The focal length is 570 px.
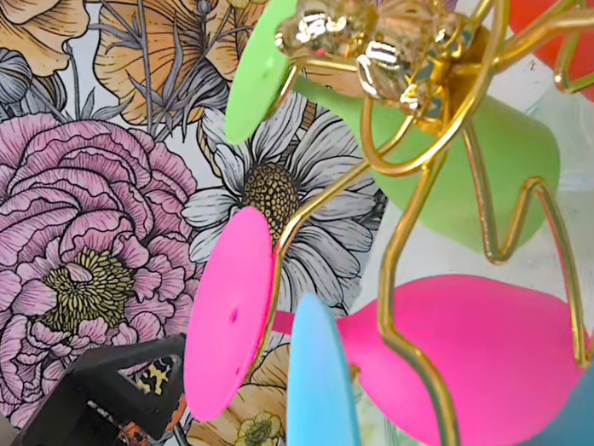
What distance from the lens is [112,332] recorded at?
69.5 cm

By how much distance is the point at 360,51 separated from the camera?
0.16m

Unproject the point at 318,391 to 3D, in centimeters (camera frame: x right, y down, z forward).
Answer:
(0.5, 3.1, 11.4)

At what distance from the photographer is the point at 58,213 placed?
64.9cm

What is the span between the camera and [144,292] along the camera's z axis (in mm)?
698

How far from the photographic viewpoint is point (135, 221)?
2.228 feet

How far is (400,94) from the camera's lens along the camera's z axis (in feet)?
0.53

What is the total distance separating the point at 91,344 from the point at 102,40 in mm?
317

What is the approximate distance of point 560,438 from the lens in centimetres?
12.2

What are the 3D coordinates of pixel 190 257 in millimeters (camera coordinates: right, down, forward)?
(-122, 38, 708)

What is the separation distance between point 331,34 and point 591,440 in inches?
4.38

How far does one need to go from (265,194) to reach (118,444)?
399 mm

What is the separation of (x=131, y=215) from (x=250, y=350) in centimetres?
51.2

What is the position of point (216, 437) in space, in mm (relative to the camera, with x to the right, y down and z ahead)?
(-97, 255, 762)

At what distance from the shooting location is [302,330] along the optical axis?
129 millimetres

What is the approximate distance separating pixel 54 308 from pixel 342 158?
373 millimetres

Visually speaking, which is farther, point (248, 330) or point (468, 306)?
point (468, 306)

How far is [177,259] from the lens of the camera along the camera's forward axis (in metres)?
0.70

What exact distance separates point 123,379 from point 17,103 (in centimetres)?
37.3
